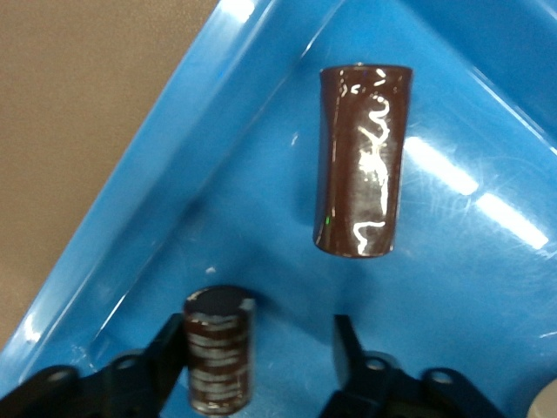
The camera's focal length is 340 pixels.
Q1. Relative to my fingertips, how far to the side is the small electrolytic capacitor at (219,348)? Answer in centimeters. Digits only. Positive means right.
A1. -1.4

